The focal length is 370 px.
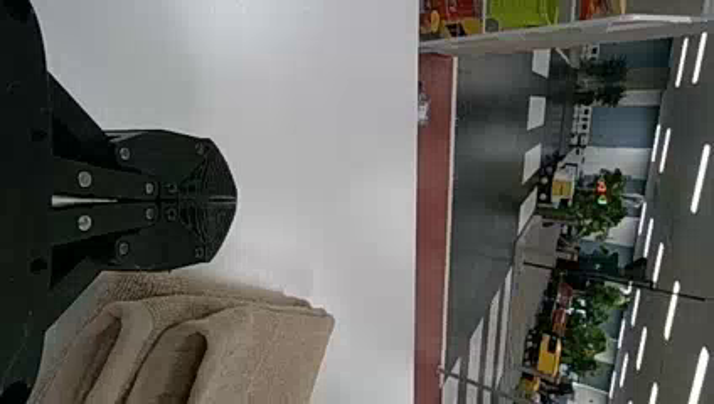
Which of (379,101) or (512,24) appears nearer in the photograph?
(379,101)

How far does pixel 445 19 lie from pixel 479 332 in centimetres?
439.8

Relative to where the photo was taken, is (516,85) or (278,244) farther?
(516,85)

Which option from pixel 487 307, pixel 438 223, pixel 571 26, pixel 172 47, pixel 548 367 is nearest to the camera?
pixel 172 47

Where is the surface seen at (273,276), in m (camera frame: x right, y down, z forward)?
(-0.078, 0.072, 0.341)

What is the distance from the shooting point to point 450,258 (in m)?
3.501

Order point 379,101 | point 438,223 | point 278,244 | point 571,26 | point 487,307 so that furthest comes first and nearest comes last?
point 487,307, point 438,223, point 571,26, point 379,101, point 278,244

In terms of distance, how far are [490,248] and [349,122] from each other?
4.856 metres

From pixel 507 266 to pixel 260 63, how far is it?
6347 millimetres

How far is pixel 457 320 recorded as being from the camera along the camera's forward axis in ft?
13.030

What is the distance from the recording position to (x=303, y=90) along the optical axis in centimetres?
33.8

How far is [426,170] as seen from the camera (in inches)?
110.62

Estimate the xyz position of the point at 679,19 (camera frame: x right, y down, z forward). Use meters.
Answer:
(1.023, -0.576, 1.150)

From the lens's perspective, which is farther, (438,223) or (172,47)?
(438,223)

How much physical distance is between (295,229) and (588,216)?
9.507 m

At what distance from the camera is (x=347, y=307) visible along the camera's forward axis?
1.473 ft

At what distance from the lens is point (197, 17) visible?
0.244 m

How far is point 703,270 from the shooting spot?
580.9 centimetres

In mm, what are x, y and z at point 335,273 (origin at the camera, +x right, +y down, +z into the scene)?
(-24, 84, 421)

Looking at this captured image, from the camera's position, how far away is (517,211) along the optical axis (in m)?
6.241

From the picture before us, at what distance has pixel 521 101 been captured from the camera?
17.961 ft

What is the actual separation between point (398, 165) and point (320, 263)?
185 millimetres

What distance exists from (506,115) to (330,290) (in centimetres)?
493.1
